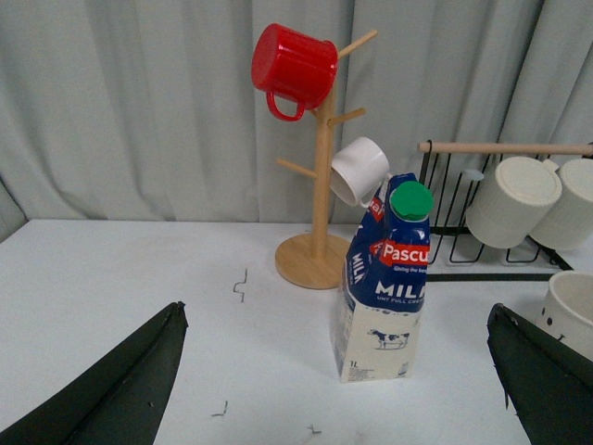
Using depth, how far is the spot at (372, 417) from the milk at (384, 278)? 0.145 m
I want to know how far the milk at (384, 278) is from the camera. 0.288 m
In this image, is the spot at (135, 191) over 0.8 m away from the camera? (yes/no) no
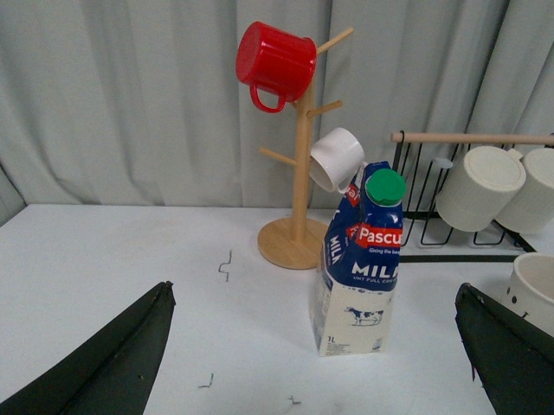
Using depth, how far is the spot at (463, 101) from the milk at (359, 277)? 0.381 m
I want to know how far the milk at (359, 277) is from the camera. 0.298 m
In this image, is the spot at (312, 154) over 0.2 m away from the camera? (yes/no) yes
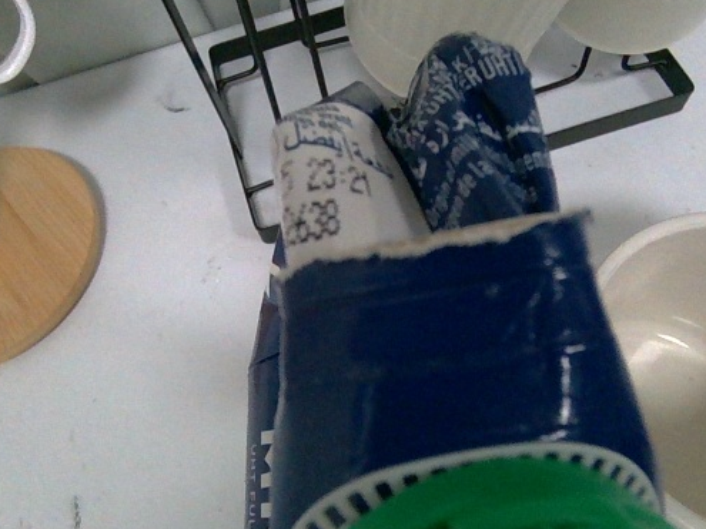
Using depth, how far is the spot at (82, 0) from the spot at (171, 74)? 0.060 m
I want to know how far the spot at (79, 54) is from the camera. 0.326 m
In this image, is the spot at (107, 129) over 0.1 m away from the camera? (yes/no) yes
